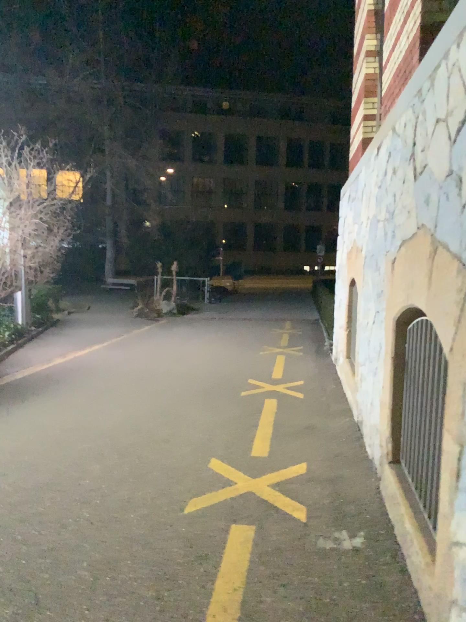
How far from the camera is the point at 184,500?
139 inches

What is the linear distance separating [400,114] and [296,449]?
279 centimetres

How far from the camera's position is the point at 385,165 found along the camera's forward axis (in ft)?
12.0

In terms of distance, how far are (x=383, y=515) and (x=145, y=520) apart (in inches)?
60.5

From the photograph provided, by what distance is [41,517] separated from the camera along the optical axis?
3.30m

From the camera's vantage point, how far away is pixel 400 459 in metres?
3.12

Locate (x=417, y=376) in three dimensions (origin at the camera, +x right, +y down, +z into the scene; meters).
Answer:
(0.99, 0.39, 2.73)

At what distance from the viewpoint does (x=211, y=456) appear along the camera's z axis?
14.3ft

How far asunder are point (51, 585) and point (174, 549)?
0.68m

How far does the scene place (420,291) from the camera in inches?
98.8

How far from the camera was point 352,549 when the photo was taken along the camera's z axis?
2.92 meters

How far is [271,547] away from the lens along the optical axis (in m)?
2.94

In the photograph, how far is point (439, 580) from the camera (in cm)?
193

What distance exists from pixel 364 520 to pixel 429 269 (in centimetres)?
173

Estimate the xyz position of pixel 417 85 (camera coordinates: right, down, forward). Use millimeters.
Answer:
(902, -1065, 2498)

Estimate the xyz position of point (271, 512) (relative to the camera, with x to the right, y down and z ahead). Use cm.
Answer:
(26, 136, 334)
